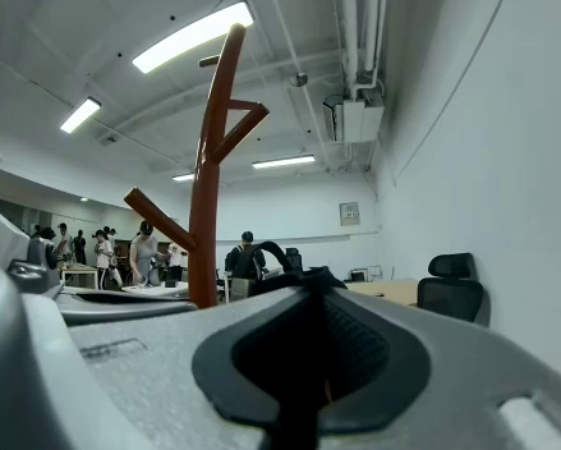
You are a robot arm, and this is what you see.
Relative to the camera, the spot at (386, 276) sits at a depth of 3.76 m.
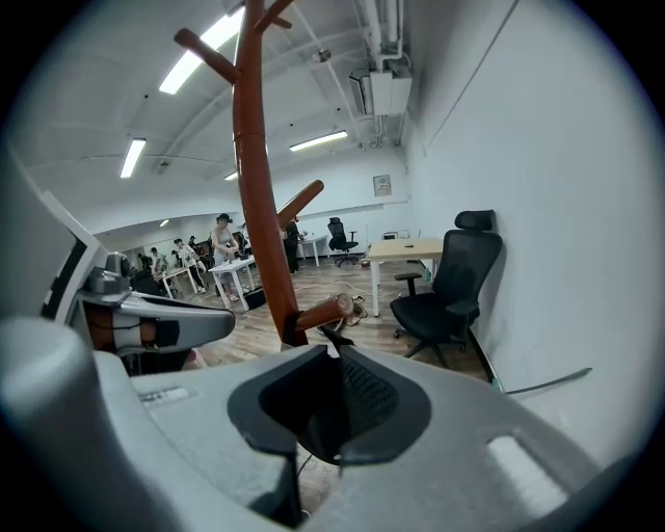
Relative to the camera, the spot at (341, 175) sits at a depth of 4.14 m.
